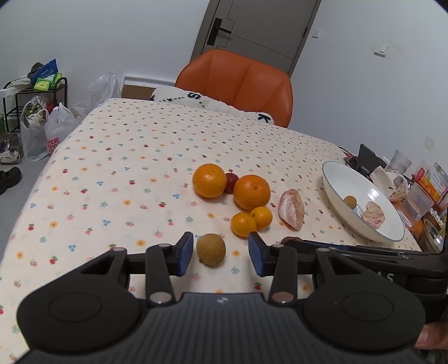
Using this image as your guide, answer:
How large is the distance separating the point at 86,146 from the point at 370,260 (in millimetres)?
344

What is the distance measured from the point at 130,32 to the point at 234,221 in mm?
1663

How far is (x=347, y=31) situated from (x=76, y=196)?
1.72 meters

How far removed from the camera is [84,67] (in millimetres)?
1177

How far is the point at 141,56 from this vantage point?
4.210 feet

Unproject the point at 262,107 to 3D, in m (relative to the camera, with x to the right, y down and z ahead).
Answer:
(0.160, -0.317, 0.782)

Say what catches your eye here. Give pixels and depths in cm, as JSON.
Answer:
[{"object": "plate", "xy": [336, 179], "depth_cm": 36.5}, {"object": "brown fruit", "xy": [211, 249], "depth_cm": 16.3}]

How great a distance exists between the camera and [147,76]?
55.21 inches

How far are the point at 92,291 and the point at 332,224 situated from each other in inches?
11.98

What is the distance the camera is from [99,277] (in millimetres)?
62

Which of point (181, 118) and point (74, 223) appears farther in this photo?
point (181, 118)

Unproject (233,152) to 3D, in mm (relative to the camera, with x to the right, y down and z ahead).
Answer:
(17, -59, 348)

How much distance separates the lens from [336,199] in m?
0.27

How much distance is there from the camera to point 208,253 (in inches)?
6.42

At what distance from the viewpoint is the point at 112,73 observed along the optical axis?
116.4 centimetres

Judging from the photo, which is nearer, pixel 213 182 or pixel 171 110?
pixel 213 182

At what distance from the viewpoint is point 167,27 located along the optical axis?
118.0 cm

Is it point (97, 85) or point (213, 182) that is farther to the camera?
point (97, 85)
